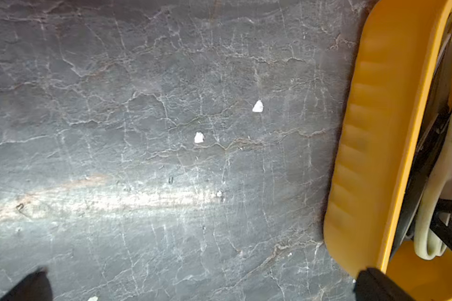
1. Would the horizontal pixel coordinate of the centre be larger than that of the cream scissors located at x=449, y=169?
No
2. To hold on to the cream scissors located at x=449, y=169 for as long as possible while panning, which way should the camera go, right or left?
Right
